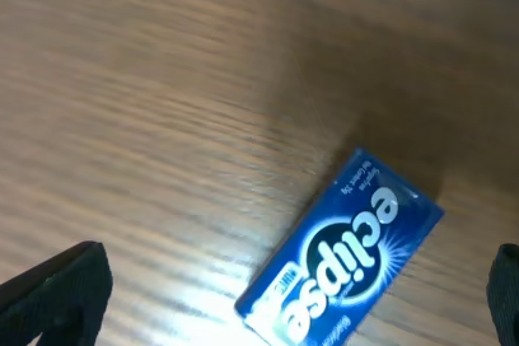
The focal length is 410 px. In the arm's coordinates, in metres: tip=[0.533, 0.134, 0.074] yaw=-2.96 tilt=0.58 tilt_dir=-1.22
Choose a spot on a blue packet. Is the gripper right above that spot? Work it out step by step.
Blue packet: at (319, 285)
Where the gripper would land: (309, 229)
Gap right in the image ~ 0.004 m
Gap up in the image ~ -0.019 m
Image right, in the arm's axes = (cos(yaw), sin(yaw)) = (cos(-2.96), sin(-2.96)) = (-0.984, -0.181)
Image up, in the arm's axes = (-sin(yaw), cos(yaw)) = (0.181, -0.984)
Move = gap right * image right + gap up * image up = 0.004 * (-0.984, -0.181) + (-0.019) * (0.181, -0.984) = (-0.007, 0.018) m
Goal = tip + move = (0.533, 0.134) + (-0.007, 0.018) = (0.526, 0.152) m
Length of the move = sqrt((-0.007)**2 + 0.018**2) = 0.019 m
Lined up (within 0.02 m)? 0.019 < 0.02, so yes
